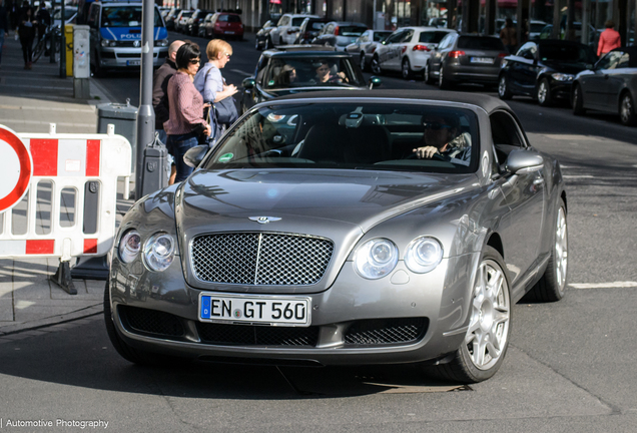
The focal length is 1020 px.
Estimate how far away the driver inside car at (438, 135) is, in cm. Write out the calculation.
Edges: (412, 149), (471, 149)
Real size ≈ 33.3 cm
Apparent size = 471 - 412 = 59 px
Depth = focal length * real size / apparent size = 1020 * 33.3 / 59 = 575.7 cm
